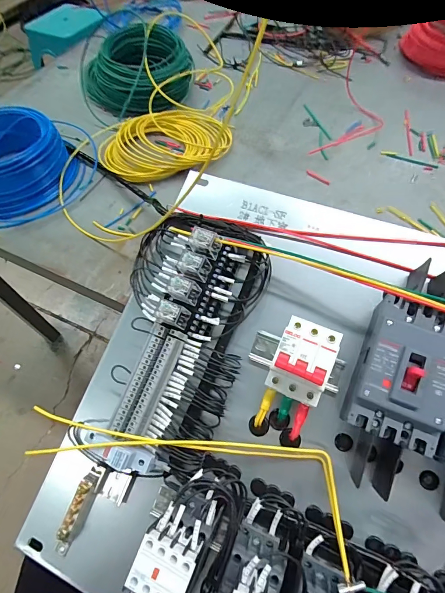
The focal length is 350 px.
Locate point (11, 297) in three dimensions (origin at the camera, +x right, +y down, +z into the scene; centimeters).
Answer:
(-61.4, 0.3, 100.9)

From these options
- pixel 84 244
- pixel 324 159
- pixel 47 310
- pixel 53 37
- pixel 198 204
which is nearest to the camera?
pixel 198 204

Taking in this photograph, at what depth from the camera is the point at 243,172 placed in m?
0.578

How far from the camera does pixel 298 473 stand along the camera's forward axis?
371 mm

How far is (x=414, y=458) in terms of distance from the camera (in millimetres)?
351

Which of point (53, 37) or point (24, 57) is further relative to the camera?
point (24, 57)

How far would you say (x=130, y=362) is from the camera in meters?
0.417

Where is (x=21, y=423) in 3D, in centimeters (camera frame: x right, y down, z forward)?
(-55.3, 35.1, 95.6)

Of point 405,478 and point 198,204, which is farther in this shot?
point 198,204

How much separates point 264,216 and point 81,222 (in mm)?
290

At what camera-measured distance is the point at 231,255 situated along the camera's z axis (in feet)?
1.355

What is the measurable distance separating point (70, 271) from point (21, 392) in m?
0.769

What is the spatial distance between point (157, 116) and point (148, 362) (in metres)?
0.491

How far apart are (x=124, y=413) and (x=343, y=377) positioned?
0.240 meters

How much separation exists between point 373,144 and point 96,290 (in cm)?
53.4

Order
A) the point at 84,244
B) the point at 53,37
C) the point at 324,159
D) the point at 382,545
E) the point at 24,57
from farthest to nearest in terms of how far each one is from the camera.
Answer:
1. the point at 24,57
2. the point at 53,37
3. the point at 324,159
4. the point at 84,244
5. the point at 382,545

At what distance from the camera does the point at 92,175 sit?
0.595 meters

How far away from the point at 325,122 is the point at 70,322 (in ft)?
3.252

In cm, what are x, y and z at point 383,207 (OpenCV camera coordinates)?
(24.9, -13.8, 53.7)

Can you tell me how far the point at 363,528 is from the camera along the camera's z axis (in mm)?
342

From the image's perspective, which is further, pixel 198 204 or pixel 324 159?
pixel 324 159

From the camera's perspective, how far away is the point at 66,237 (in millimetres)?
530

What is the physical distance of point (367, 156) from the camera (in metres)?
0.600
